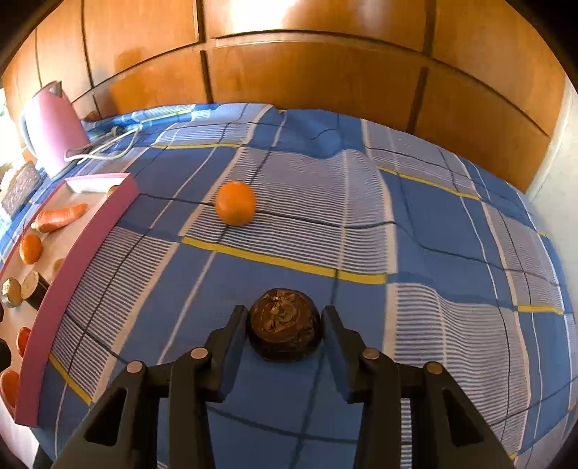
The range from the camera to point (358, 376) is 7 centimeters.
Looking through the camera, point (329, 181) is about 21 centimeters away.
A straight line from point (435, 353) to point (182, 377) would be 14 centimeters long.
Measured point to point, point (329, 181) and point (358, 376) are 19 centimeters apart.
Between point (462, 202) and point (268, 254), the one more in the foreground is point (268, 254).
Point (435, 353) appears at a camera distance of 10 centimeters.
